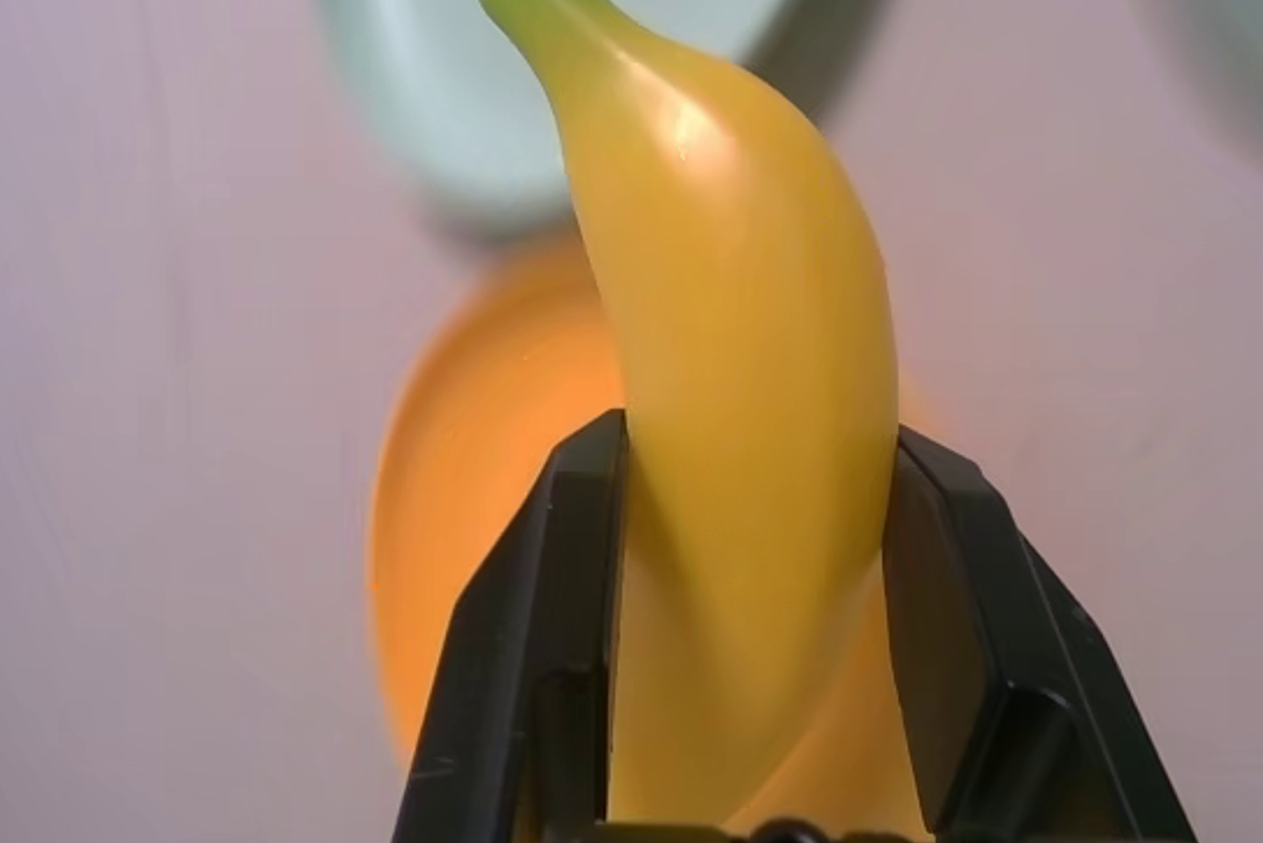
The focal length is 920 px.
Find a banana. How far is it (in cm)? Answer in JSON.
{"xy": [725, 228], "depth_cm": 10.1}
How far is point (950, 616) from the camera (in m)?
0.10
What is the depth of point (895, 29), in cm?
18.9
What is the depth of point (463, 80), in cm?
26.0
